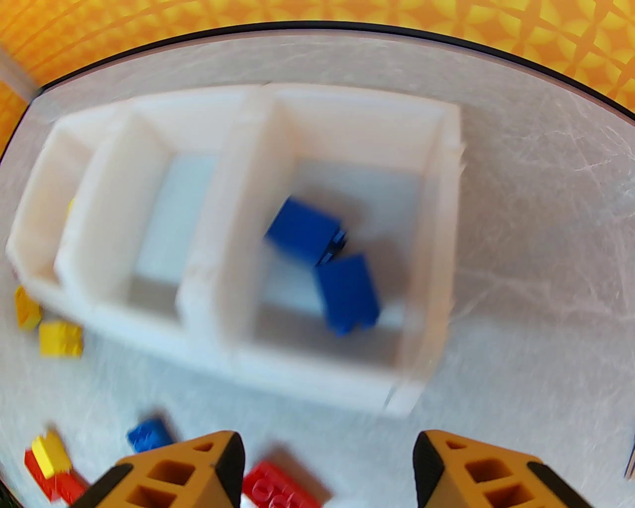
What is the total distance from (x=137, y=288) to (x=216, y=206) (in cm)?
13.4

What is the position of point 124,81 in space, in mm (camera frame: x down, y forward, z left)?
(-257, 325, 263)

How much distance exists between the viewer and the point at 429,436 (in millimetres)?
82

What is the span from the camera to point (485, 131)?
243mm

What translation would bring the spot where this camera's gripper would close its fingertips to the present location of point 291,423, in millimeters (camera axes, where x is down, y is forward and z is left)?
(55, 123, 22)

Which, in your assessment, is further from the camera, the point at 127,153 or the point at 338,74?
the point at 338,74

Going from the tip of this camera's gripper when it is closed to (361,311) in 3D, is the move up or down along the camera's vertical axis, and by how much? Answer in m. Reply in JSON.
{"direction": "up", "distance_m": 0.027}

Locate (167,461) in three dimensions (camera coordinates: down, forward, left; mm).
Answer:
(45, 63, 36)

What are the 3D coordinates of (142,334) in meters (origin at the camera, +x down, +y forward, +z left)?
(0.042, 0.199, 0.120)

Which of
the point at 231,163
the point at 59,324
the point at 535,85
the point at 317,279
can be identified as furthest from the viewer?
the point at 535,85

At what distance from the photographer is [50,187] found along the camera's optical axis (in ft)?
0.769

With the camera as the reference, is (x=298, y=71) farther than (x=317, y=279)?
Yes

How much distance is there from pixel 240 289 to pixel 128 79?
1.206 ft

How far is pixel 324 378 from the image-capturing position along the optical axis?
17.5 cm

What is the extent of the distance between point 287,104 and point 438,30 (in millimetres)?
252

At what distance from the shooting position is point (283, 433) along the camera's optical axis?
212 mm

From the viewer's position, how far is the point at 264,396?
0.719ft

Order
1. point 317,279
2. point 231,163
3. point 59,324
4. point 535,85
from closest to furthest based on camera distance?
point 231,163, point 317,279, point 59,324, point 535,85

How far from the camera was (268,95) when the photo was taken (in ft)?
0.590

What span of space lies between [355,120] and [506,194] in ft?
0.444

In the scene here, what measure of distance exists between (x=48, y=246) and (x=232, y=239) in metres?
0.248

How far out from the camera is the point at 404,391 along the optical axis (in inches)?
6.43

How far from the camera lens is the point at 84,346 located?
0.246m

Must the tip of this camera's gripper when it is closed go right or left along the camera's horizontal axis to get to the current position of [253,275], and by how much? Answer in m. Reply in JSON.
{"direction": "left", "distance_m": 0.043}

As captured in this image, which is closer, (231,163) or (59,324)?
(231,163)

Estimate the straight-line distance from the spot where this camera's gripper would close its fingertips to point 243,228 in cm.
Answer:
12.1

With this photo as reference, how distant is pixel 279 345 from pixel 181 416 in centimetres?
10.0
